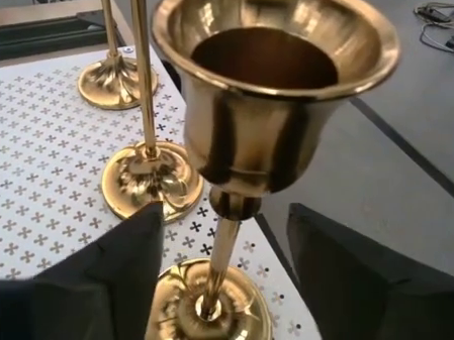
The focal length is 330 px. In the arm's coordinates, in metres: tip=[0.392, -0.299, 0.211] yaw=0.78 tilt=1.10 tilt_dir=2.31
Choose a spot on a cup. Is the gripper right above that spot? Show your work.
Cup: pixel (277, 73)
Spot straight below the gripper: (227, 215)
Error right in the picture ≈ 0.001 m
Error up in the picture ≈ -0.006 m (measured in the arm's xy plane; from this camera angle, the point appears above the landing spot)
Picture right, in the arm's axes = (cos(yaw), sin(yaw)) = (cos(0.78), sin(0.78)) = (0.711, 0.703)
Picture up, in the arm's axes = (-sin(yaw), cos(yaw)) = (-0.703, 0.711)
Move = error right × picture right + error up × picture up = 0.001 × (0.711, 0.703) + (-0.006) × (-0.703, 0.711) = (0.005, -0.004) m
Target = tip + move = (0.392, -0.299) + (0.005, -0.004) = (0.397, -0.303) m
Distance to move = √(0.005² + (-0.004)²) = 0.006 m
Lined up (within 0.02 m)? 0.006 < 0.02, so yes
